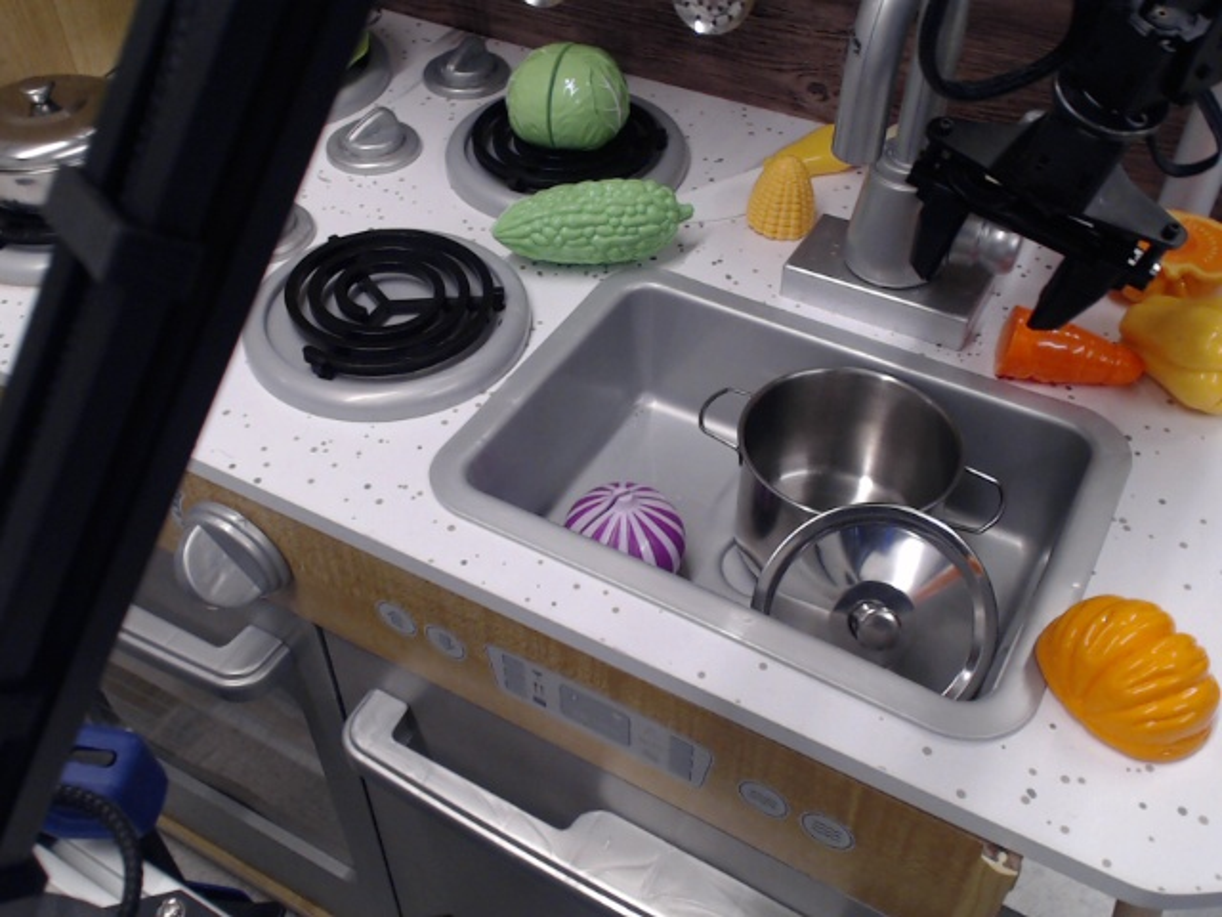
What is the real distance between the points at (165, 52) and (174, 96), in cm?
0.7
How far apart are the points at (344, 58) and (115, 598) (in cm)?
9.0
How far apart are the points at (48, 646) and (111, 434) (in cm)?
3.7
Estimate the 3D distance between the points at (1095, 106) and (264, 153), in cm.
32.9
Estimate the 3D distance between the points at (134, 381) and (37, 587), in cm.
3.5
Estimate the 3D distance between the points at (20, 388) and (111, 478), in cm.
1.9
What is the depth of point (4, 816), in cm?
18.9
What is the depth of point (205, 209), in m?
0.157
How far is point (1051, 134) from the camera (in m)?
0.415
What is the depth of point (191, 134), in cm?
15.0
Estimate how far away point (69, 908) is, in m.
0.269
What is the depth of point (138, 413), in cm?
16.7
